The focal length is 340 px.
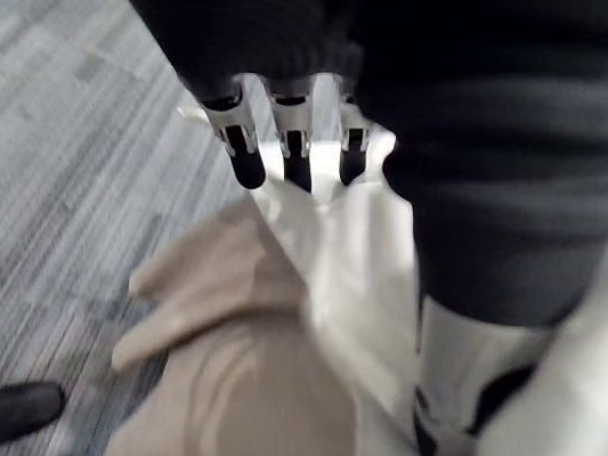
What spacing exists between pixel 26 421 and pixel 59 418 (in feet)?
0.134

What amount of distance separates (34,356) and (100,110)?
21.07 inches

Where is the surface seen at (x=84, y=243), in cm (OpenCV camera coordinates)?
(-40.9, 3.0, 66.1)

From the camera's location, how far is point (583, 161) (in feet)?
0.164

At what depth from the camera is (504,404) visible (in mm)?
72

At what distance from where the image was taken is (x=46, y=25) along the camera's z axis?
2.809 feet

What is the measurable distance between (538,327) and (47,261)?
74.4cm

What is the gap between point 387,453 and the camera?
0.317ft

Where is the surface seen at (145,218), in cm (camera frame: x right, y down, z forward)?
(-32.9, -1.9, 73.0)

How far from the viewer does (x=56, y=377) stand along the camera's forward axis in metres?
0.550

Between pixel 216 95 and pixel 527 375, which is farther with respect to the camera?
pixel 216 95

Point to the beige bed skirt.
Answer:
(226, 414)

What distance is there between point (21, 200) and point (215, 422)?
2.279 ft

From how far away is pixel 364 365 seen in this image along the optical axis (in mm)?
97

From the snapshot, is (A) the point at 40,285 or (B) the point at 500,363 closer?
(B) the point at 500,363

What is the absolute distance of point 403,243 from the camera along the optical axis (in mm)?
132

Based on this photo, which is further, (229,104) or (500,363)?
(229,104)

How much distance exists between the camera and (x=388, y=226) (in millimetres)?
140
